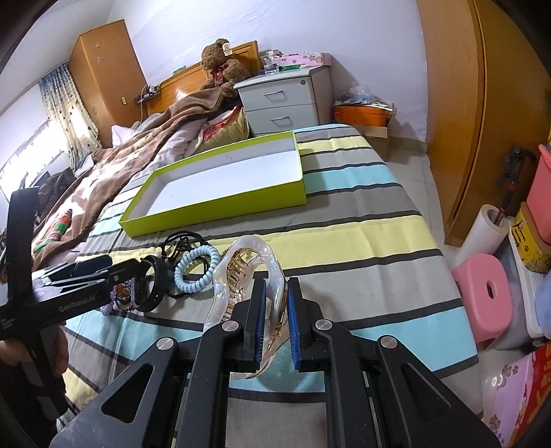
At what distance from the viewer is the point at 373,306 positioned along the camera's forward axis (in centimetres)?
14.0

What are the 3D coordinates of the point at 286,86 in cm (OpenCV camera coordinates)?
(5.5, -66.9, 81.4)

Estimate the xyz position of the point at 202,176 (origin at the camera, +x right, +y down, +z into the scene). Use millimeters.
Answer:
(-125, -96, 347)

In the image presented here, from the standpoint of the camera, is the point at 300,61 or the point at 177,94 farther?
the point at 177,94

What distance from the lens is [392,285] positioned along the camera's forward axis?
14.6 cm

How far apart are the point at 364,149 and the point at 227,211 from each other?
228mm

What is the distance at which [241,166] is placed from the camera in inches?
13.19

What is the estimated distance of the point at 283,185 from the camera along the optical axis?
0.22m

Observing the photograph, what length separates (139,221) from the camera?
25.5 cm

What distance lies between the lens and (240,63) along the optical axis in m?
0.95

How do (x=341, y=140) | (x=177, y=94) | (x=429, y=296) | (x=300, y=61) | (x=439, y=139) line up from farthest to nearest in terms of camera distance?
(x=177, y=94) > (x=300, y=61) > (x=439, y=139) > (x=341, y=140) > (x=429, y=296)

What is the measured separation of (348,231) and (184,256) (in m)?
0.18

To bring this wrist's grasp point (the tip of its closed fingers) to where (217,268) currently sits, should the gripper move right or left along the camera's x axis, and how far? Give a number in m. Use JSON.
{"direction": "left", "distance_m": 0.035}

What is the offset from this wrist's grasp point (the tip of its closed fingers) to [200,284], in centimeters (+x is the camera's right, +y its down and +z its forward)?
(-6.7, 1.2, 5.0)

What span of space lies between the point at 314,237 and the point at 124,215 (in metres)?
0.29

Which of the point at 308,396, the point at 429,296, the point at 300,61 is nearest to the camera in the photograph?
the point at 308,396

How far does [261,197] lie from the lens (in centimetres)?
23.2

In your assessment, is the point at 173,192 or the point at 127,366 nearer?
the point at 127,366

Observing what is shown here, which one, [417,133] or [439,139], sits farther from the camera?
[417,133]

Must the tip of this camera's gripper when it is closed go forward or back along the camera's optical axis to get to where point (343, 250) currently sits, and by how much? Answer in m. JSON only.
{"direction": "forward", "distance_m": 0.053}

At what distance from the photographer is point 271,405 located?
108 millimetres

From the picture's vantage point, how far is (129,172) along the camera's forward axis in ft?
2.42

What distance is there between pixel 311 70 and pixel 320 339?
41.12 inches

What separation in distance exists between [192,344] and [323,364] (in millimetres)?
48

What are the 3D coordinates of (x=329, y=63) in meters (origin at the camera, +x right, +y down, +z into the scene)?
(0.331, -1.001, 0.942)

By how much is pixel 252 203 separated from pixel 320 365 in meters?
0.20

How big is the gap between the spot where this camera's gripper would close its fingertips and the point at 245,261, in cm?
2.6
